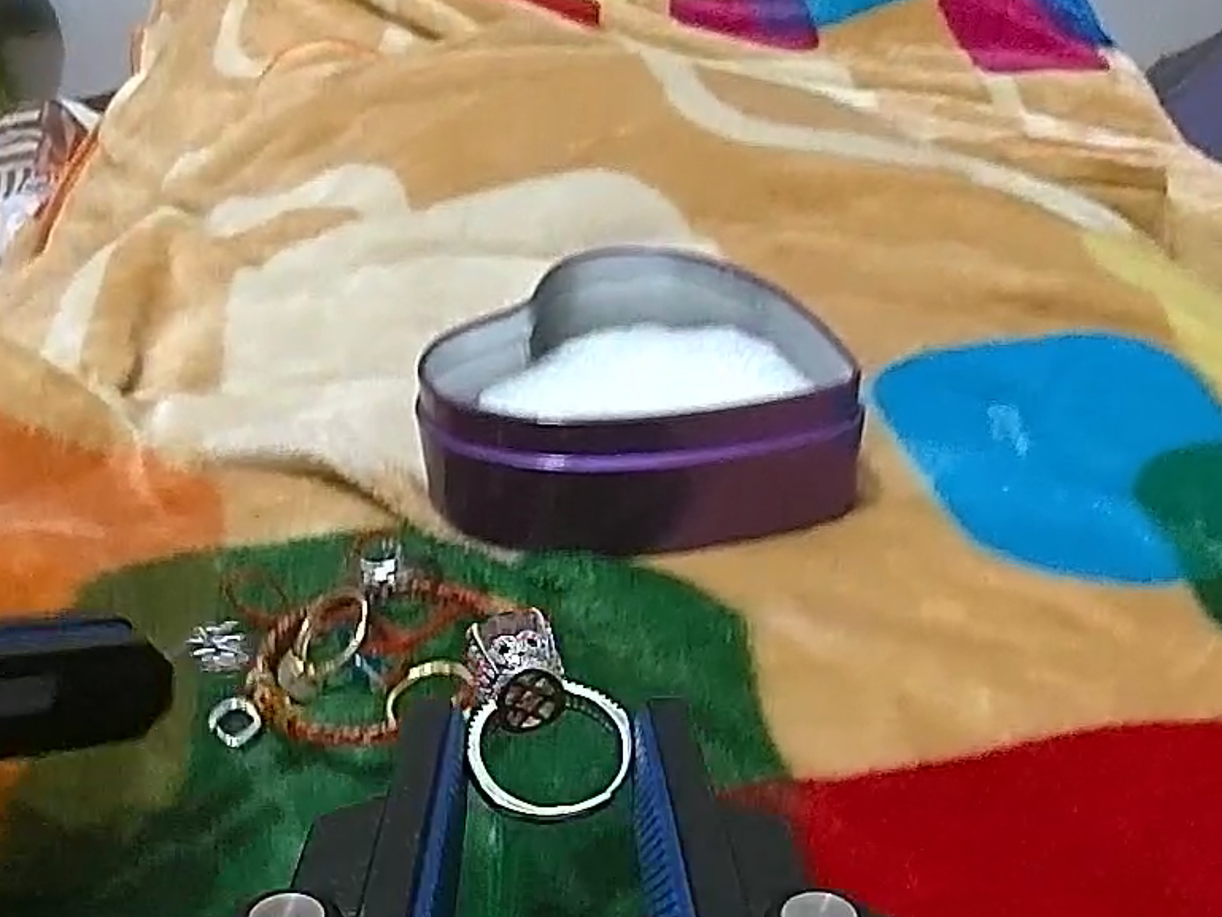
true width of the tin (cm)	9.8
